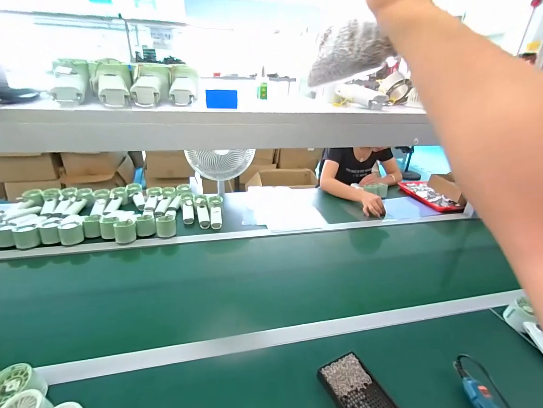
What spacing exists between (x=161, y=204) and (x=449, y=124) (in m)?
1.132

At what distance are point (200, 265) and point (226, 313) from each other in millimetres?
226

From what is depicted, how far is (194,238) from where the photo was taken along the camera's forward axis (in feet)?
3.410

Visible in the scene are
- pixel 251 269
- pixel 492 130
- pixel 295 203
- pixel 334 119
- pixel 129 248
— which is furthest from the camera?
pixel 334 119

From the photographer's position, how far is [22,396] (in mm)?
424

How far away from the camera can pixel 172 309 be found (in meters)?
0.983

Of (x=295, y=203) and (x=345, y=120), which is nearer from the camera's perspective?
(x=295, y=203)

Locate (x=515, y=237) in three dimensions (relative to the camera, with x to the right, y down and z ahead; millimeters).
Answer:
(183, 25, 201)

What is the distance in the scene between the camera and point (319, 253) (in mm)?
1190

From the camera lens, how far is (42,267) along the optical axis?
3.083ft

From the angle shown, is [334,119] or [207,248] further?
[334,119]

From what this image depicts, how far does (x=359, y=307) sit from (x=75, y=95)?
118.5 centimetres

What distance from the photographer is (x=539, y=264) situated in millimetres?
186

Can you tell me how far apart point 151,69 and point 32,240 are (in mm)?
811

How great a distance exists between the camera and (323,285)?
3.879 ft

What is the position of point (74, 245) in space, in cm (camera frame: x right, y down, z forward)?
(-68.6, 14.4, 93.5)

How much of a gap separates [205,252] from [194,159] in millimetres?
493

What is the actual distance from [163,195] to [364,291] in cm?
100.2

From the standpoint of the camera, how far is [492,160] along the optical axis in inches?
8.51

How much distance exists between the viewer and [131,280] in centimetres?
95.2

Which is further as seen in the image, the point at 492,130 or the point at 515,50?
the point at 515,50

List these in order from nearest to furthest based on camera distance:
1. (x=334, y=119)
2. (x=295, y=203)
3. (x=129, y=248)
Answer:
(x=129, y=248), (x=295, y=203), (x=334, y=119)

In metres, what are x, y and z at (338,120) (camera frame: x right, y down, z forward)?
(0.400, -0.499, 1.595)
